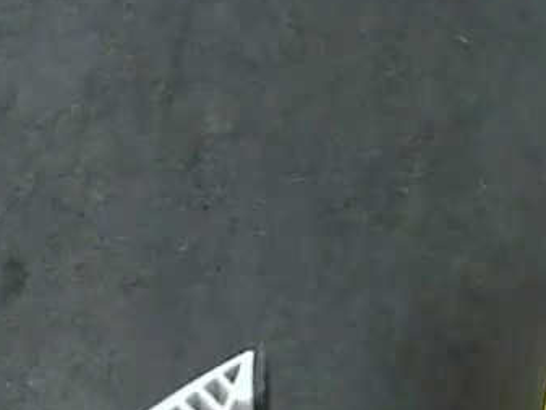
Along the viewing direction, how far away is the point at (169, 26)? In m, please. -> 0.248 metres
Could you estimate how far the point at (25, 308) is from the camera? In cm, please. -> 22.2 centimetres
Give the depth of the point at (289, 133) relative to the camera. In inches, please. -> 9.3 inches
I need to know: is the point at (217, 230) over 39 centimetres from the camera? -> nope
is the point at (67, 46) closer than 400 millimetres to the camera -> yep
